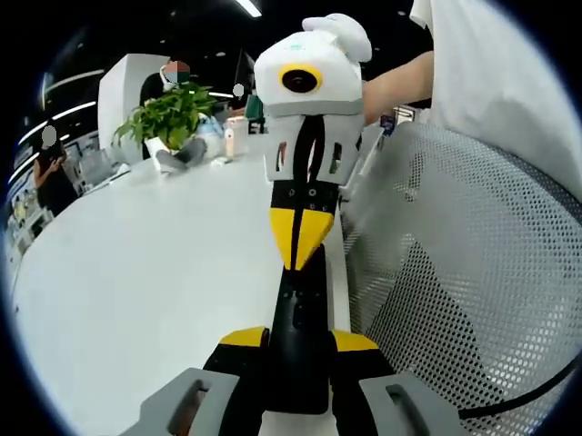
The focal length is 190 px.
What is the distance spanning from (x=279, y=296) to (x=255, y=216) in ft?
0.501

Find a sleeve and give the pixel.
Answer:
[482,64]

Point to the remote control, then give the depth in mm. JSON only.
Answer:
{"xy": [298, 336], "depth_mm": 103}

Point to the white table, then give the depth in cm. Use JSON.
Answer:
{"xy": [145, 272], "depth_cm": 15.8}

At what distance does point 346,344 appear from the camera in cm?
8.1

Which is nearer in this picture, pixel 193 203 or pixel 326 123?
pixel 326 123

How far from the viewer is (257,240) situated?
8.58 inches

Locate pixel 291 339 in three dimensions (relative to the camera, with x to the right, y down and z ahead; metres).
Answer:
(-0.006, 0.061, 0.101)

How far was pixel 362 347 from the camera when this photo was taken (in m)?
0.077

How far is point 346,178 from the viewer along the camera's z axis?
129 millimetres

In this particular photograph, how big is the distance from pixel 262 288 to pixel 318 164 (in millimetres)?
112

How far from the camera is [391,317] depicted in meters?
0.157

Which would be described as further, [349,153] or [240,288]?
[240,288]

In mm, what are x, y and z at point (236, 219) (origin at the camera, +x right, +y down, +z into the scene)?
(-89, -23, 254)

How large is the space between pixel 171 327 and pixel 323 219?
147 mm

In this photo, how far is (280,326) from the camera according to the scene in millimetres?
110

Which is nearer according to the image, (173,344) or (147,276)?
(173,344)

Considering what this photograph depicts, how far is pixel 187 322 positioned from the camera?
123 mm

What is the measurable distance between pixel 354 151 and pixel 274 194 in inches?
2.67

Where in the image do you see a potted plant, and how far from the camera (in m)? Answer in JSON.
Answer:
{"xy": [168, 118], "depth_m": 0.411}

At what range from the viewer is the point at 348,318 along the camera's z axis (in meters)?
0.135
